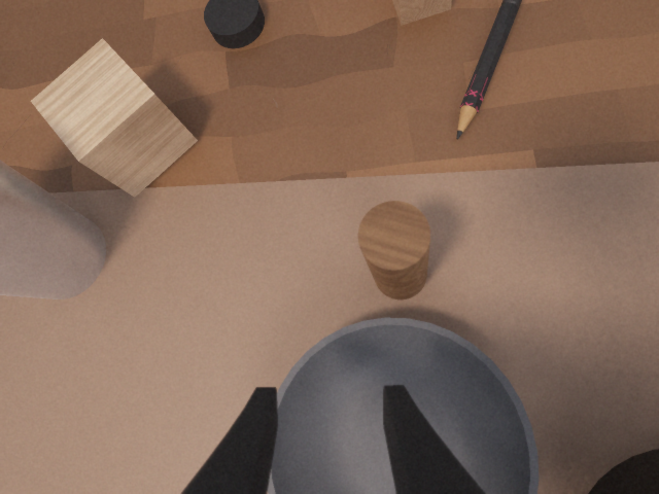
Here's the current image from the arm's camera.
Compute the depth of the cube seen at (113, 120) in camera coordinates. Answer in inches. approximately 9.1 in
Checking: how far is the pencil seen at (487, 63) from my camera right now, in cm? approximately 25.0 cm
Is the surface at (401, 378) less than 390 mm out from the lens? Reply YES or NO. YES
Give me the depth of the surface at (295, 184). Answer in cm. approximately 25.9 cm
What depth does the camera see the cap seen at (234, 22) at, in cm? approximately 28.1 cm
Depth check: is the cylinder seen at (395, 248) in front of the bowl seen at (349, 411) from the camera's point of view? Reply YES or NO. YES
